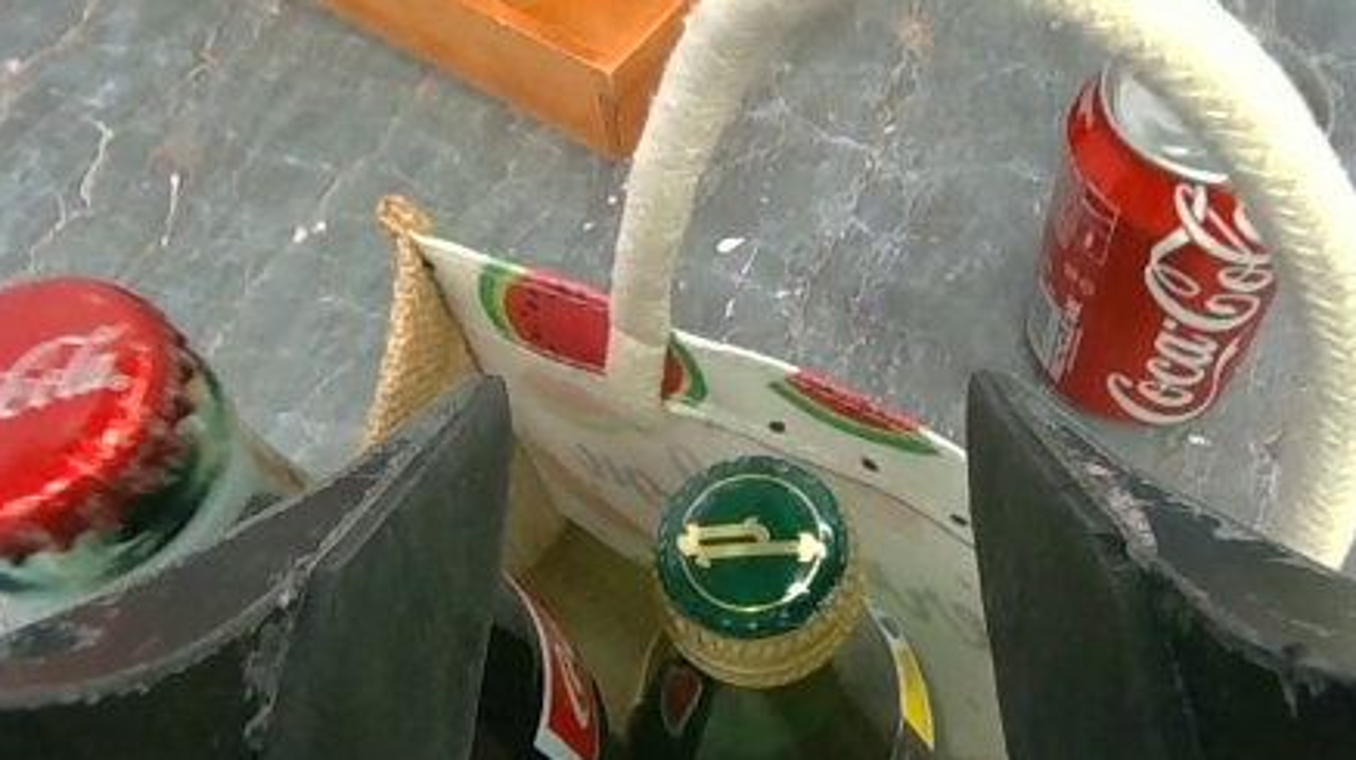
The camera is separated from the red cap at column 29, row 417 by 10.4 centimeters.
The estimated distance from the can at column 1152, row 293 to the gold-and-green cap at column 752, row 547 is 17.2 centimeters.
Of the can at column 1152, row 293 and the gold-and-green cap at column 752, row 547, the one in front from the camera's view is the gold-and-green cap.
To fit around the gold-and-green cap at column 752, row 547, the fingers should spread 2.7 centimeters.
